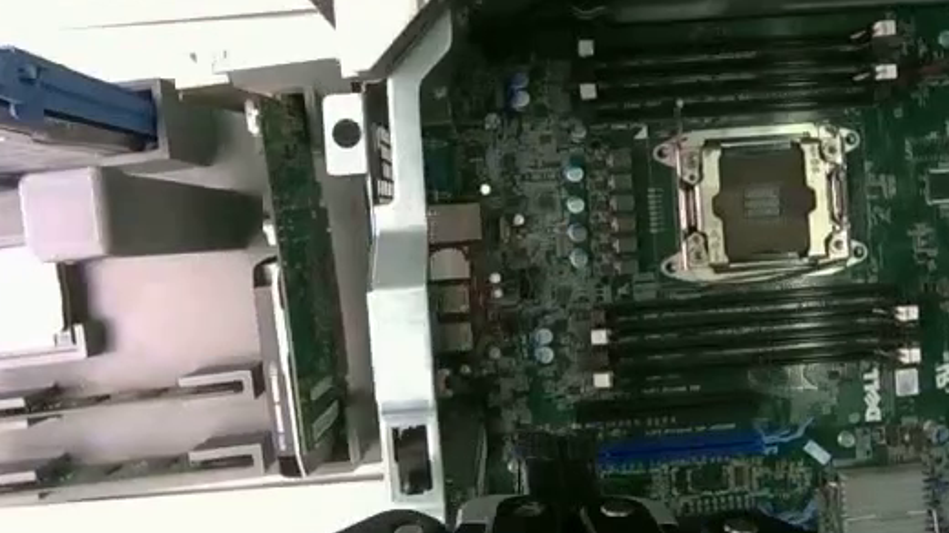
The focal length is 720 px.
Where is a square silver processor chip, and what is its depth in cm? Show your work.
Position in the image: (763, 214)
Edge pixels: (677, 209), (847, 198)
Span in the image = √((847 - 677)² + (209 - 198)²) = 170 px
Real span ≈ 8.4 cm
Distance = focal length × real span / span in the image = 720 × 8.4 / 170 = 35.6 cm
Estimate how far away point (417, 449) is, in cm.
20.7
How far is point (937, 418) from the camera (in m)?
0.358
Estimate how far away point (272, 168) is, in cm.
29.2
